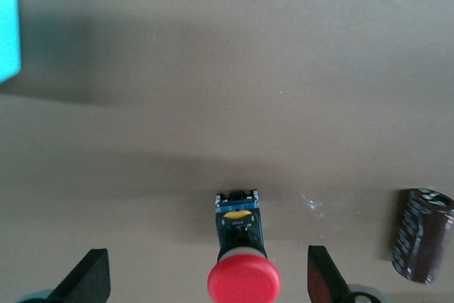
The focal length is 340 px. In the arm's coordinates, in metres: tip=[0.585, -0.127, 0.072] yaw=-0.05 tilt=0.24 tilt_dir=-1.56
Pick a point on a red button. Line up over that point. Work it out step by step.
Red button: pixel (242, 284)
Spot straight below the gripper: (214, 180)
Gap right in the picture ≈ 0.015 m
Gap up in the picture ≈ -0.020 m
Picture right, in the arm's axes = (cos(yaw), sin(yaw)) = (cos(-0.05), sin(-0.05)) = (0.999, -0.050)
Picture up, in the arm's axes = (-sin(yaw), cos(yaw)) = (0.050, 0.999)
Move = gap right × picture right + gap up × picture up = 0.015 × (0.999, -0.050) + (-0.020) × (0.050, 0.999) = (0.014, -0.021) m
Target = tip + move = (0.585, -0.127) + (0.014, -0.021) = (0.599, -0.148) m
Length of the move = √(0.014² + (-0.021)²) = 0.025 m
Lined up before the move (within 0.02 m)? 0.025 ≥ 0.02, so no
